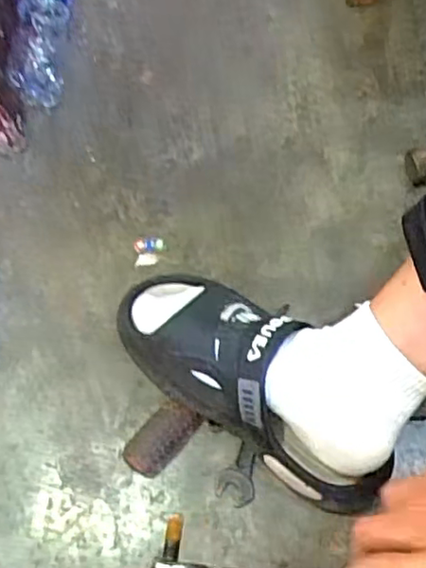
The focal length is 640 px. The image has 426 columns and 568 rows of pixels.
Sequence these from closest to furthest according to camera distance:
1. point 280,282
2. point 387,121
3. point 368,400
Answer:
point 368,400
point 280,282
point 387,121

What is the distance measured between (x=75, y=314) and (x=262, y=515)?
27.1 centimetres

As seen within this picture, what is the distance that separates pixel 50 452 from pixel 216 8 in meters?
0.549

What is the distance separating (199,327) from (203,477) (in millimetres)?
143

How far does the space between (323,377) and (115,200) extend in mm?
330

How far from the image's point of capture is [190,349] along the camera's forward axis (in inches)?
20.85

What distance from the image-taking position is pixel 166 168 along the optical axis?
2.372 ft

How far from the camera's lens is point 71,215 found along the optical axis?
70.7 cm

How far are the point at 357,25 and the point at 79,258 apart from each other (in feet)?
1.472

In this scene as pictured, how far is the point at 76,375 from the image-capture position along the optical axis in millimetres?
623

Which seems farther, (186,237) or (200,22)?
(200,22)

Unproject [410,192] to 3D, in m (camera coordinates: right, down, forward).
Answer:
(0.214, -0.099, 0.689)

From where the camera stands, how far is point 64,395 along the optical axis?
61.6cm

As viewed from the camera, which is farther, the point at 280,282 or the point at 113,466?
the point at 280,282

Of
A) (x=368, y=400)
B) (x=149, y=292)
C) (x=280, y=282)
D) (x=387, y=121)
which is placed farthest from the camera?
(x=387, y=121)

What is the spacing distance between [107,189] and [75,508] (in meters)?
0.335

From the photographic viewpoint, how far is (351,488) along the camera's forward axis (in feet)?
1.721

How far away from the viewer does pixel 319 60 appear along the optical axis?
770 millimetres

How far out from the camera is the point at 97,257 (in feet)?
2.233

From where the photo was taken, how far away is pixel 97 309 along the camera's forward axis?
2.156 ft

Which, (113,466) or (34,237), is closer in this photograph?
(113,466)

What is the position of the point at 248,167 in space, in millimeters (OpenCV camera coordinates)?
(40, -129, 713)

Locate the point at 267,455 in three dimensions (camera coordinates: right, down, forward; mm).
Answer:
(47, 149, 547)
